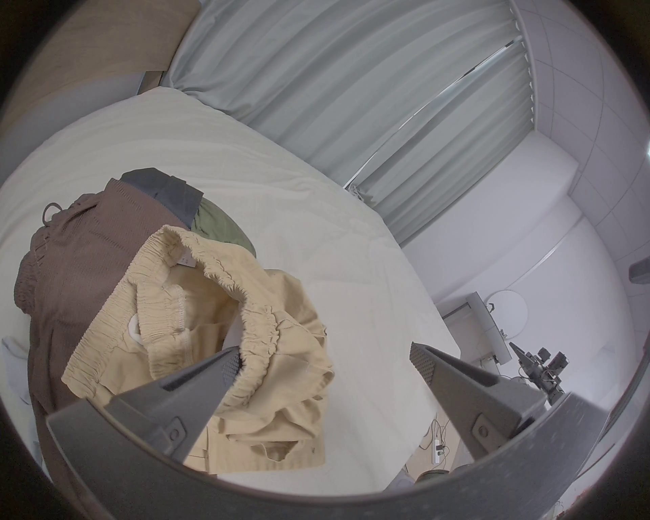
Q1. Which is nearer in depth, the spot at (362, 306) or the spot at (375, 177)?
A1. The spot at (362, 306), it seems.

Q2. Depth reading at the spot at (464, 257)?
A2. I'd say 188 centimeters.

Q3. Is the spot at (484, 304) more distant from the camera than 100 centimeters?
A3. Yes.

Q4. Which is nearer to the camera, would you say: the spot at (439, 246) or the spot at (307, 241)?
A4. The spot at (307, 241) is nearer the lens.

